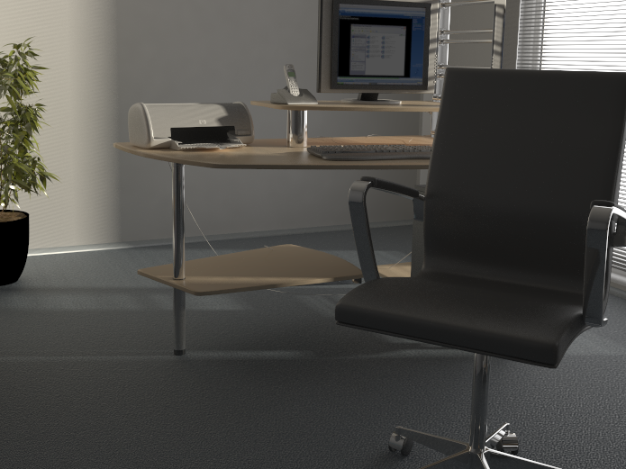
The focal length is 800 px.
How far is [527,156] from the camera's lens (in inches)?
79.4

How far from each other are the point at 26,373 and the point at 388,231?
9.12 feet

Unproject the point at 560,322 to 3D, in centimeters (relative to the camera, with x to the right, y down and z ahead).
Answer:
(50, 18, 162)

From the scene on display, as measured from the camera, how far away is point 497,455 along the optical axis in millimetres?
1982

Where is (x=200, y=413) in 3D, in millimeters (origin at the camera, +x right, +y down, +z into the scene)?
(-339, 539, 2436)

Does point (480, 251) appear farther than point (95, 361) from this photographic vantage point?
No

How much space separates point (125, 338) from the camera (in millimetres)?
3064

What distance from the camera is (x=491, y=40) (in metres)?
3.17

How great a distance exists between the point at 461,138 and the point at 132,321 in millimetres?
1711

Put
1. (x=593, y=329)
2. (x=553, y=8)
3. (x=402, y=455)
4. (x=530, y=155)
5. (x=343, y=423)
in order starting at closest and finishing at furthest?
(x=530, y=155) → (x=402, y=455) → (x=343, y=423) → (x=593, y=329) → (x=553, y=8)

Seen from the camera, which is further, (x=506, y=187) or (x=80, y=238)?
(x=80, y=238)

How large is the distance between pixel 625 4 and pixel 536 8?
23.9 inches

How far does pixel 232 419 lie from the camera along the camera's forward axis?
7.89 ft

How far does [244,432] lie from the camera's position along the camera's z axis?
2.32m

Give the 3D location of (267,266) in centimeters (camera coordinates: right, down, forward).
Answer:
(-17, 12, 304)

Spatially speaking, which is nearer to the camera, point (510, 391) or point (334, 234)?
point (510, 391)

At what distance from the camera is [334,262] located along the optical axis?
3.13m

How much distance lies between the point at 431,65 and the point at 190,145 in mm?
1061

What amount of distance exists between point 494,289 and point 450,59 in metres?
3.06

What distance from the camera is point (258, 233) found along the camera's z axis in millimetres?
4817

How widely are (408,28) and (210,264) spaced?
1.21 meters

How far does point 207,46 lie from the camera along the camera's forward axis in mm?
4466

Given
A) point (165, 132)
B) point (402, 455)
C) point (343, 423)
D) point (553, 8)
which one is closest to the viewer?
point (402, 455)
